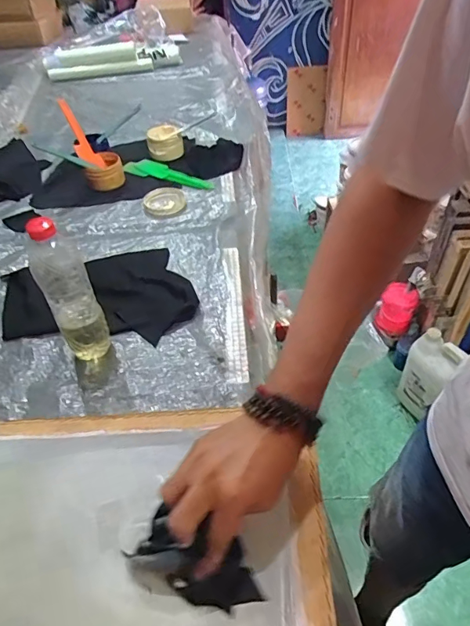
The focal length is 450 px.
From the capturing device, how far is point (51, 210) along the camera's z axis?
1010mm

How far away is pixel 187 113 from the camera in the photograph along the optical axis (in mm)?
1405

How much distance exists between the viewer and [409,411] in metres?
1.589

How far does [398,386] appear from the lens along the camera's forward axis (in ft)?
5.316

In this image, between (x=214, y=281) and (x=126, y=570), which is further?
(x=214, y=281)

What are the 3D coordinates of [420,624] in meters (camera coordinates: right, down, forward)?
(0.473, 0.796, 1.142)

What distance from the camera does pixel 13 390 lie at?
0.645 m

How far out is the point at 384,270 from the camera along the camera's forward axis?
41.4 cm

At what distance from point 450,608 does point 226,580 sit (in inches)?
43.50

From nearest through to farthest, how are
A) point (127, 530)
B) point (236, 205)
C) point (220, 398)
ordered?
point (127, 530) → point (220, 398) → point (236, 205)

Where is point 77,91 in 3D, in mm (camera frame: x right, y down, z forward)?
(-572, -805, 1619)

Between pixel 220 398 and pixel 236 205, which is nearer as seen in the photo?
pixel 220 398

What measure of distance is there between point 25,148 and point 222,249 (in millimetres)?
782

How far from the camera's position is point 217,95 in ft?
4.665

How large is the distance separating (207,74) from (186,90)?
144 millimetres

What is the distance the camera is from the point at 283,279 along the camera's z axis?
2157 mm

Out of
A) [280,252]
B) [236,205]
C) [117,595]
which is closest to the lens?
[117,595]

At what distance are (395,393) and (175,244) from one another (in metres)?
1.104

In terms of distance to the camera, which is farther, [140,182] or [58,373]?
[140,182]

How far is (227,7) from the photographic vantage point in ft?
7.976

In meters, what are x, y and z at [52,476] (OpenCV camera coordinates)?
(-0.194, 0.174, 0.475)

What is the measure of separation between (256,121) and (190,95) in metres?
0.373

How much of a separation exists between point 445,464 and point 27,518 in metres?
0.477
